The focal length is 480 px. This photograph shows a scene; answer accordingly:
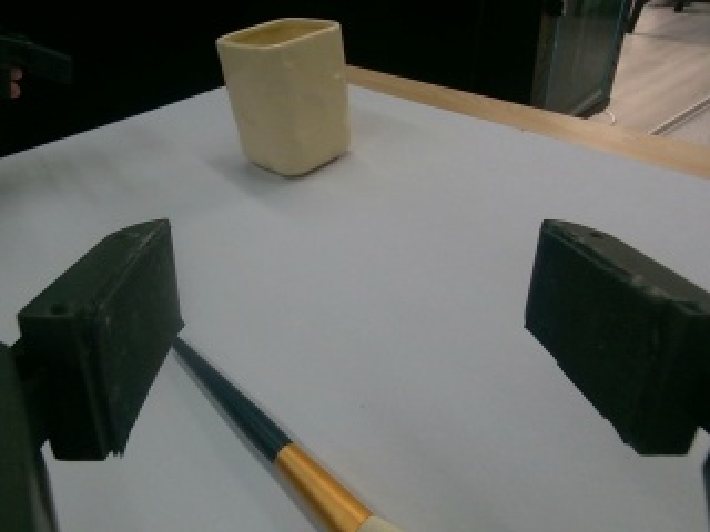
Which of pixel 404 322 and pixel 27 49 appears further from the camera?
pixel 27 49

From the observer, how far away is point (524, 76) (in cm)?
154.8

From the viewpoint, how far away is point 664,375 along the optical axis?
0.074m

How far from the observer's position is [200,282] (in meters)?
0.313

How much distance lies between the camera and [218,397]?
0.765 ft

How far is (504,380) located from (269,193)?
0.820ft

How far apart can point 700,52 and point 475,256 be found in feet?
10.267

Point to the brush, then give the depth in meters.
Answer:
(302, 471), 0.192 meters

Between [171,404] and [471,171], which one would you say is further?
[471,171]

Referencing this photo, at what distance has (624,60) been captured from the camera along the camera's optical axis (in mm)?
2670

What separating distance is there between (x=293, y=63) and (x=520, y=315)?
0.794 feet

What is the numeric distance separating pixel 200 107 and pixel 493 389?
0.521 meters

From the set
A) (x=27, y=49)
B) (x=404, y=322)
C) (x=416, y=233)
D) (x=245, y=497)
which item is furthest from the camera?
(x=27, y=49)

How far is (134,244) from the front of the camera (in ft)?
0.282

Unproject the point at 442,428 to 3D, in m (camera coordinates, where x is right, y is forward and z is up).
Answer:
(0.038, 0.212, -0.071)

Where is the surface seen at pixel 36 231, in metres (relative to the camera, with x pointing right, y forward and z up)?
(-0.268, 0.389, 0.029)

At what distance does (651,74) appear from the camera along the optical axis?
246.4cm

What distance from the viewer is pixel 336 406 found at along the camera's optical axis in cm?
22.7
